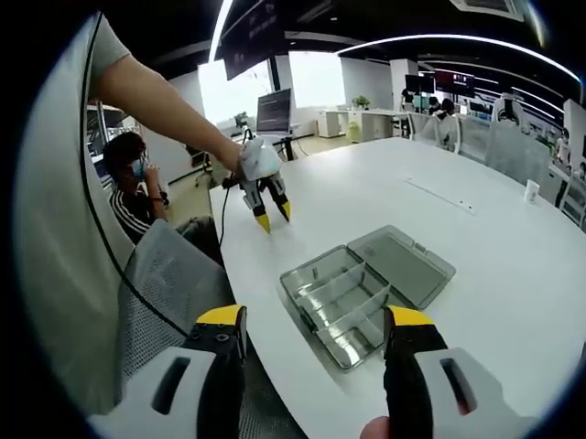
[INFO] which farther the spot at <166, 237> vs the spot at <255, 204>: The spot at <255, 204>
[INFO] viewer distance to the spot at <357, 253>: 31.1cm
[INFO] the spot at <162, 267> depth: 22.2cm
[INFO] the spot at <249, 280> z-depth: 32.9cm
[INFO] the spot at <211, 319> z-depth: 8.4cm
